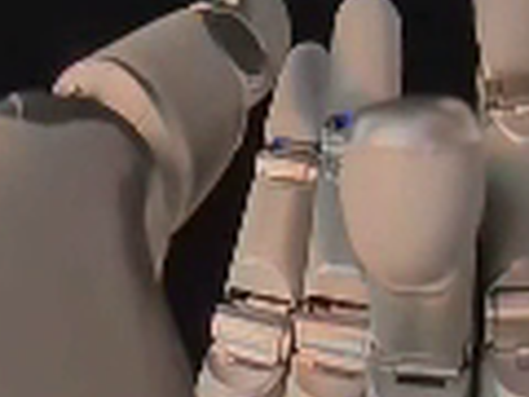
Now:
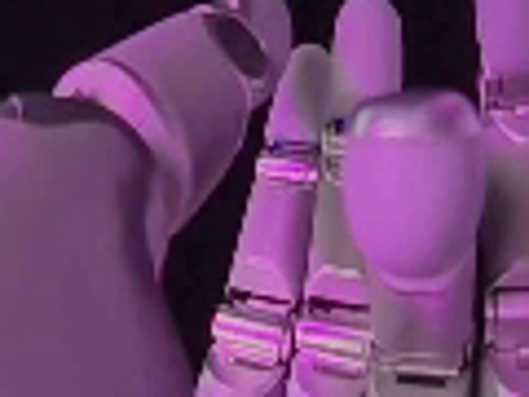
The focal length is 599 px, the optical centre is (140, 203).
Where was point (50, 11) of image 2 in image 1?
out of view
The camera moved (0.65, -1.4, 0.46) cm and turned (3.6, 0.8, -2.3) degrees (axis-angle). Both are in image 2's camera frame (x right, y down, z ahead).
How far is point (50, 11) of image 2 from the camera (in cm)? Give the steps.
Same point in image 1: out of view, so can't triangulate
Estimated depth ~ 68.2 cm
